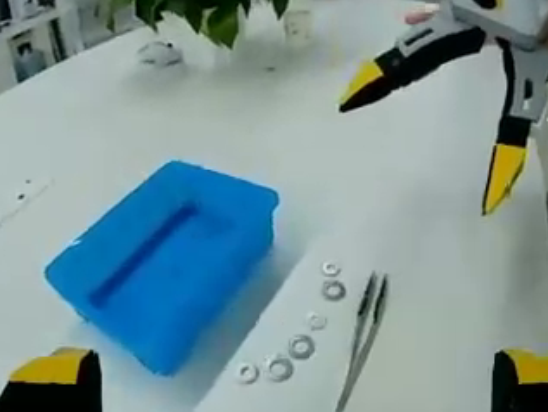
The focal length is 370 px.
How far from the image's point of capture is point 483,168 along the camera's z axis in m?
0.390

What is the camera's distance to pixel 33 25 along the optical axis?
6.973 ft

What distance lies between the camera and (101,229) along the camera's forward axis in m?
0.278

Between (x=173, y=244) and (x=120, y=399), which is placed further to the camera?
(x=173, y=244)

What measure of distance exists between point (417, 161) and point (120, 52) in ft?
2.734

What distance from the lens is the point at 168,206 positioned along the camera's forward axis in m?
0.344

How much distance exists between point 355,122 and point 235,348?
35.5 centimetres

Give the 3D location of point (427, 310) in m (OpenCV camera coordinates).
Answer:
(0.118, 0.082, 0.256)

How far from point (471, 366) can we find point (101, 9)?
0.762 metres

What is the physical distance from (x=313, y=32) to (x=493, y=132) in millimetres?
591

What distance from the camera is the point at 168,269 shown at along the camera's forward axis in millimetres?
301

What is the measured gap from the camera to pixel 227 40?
0.578m

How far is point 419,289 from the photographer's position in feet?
0.892

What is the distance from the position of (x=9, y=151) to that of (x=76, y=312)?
402 mm

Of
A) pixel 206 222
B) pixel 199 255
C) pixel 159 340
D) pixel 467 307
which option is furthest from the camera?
pixel 206 222

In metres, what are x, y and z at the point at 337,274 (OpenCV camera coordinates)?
(0.052, 0.056, 0.292)

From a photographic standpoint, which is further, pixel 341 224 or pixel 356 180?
pixel 356 180

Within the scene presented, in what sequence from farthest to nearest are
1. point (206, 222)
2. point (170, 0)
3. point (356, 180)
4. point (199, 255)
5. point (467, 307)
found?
point (170, 0)
point (356, 180)
point (206, 222)
point (199, 255)
point (467, 307)

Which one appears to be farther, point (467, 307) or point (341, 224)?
point (341, 224)

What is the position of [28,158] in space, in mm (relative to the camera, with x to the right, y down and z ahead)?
(-384, -69, 471)

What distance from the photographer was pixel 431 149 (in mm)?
428

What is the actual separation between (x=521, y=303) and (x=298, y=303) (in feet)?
0.619

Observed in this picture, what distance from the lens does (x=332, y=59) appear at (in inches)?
27.32
